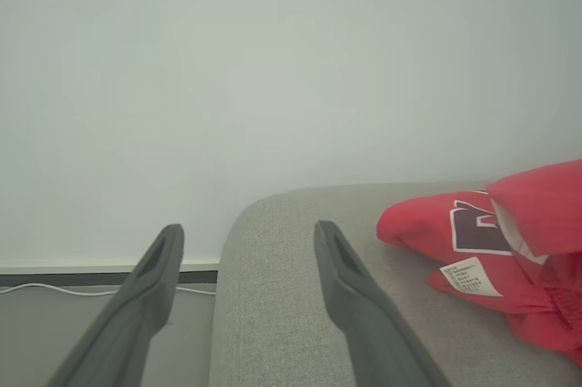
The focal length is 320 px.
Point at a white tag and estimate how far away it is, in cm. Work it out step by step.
Pixel: (464, 273)
Edge pixels: (458, 290), (485, 272)
Span in the image = sqrt((485 - 458)^2 + (290 - 272)^2) = 32 px
Physical span: about 2.1 cm
Depth = focal length * physical span / span in the image = 320 * 2.1 / 32 = 21.0 cm
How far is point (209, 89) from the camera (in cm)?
53.0
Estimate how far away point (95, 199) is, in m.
0.663
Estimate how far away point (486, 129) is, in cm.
56.6
